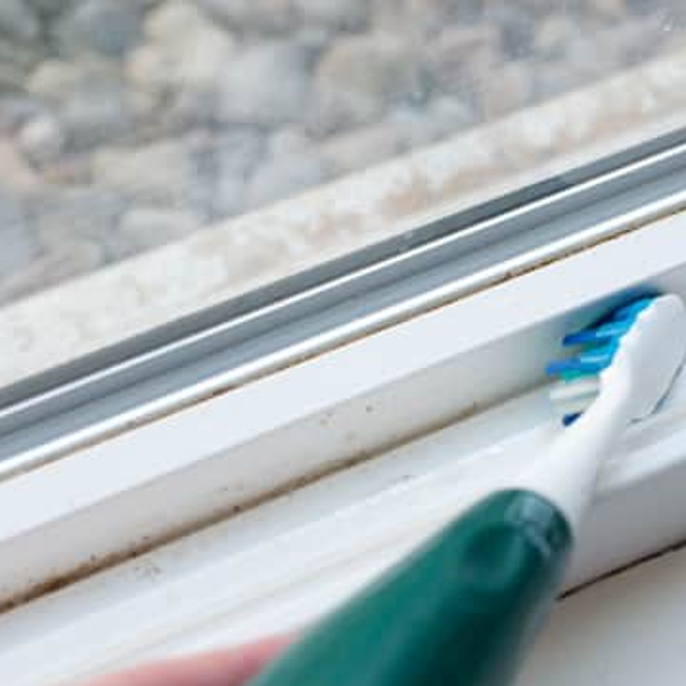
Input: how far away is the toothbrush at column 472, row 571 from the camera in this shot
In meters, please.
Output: The toothbrush at column 472, row 571 sits about 0.300 m away.
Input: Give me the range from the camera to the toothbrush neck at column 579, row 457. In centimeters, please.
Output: About 34.4 cm from the camera.
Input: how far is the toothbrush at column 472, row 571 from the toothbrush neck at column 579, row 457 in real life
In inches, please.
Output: It comes to 2.0 in.
